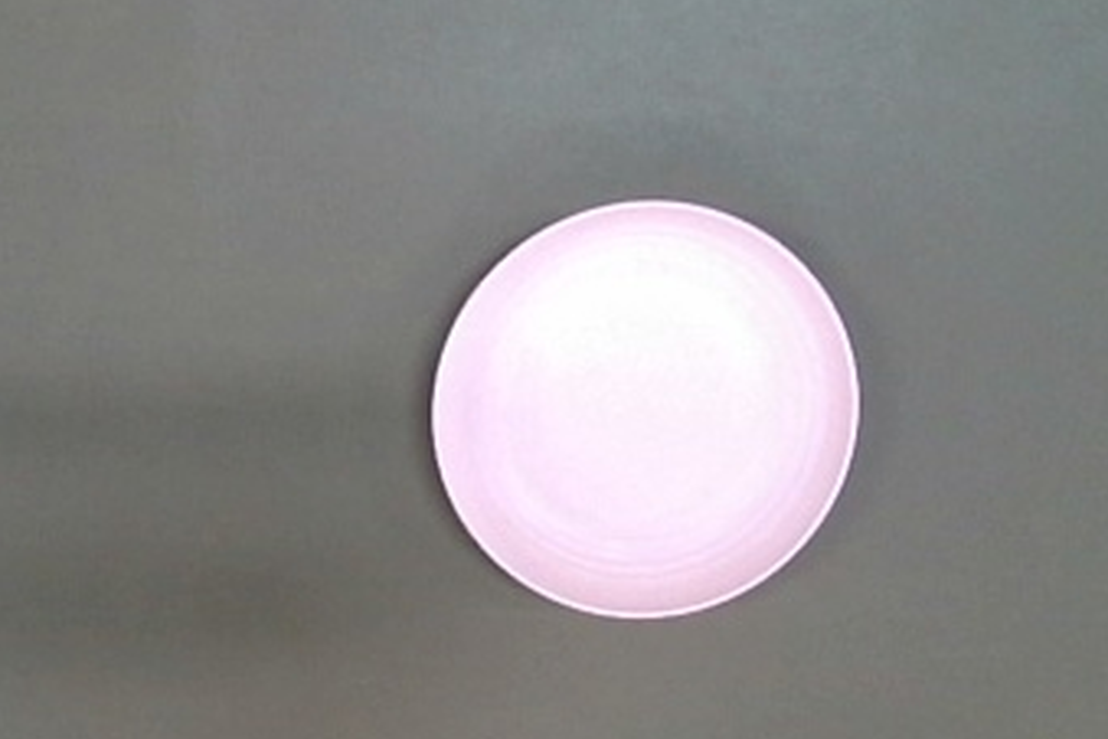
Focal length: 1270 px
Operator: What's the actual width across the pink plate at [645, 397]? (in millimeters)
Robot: approximately 198 mm
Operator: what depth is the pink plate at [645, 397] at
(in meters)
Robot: approximately 0.604 m
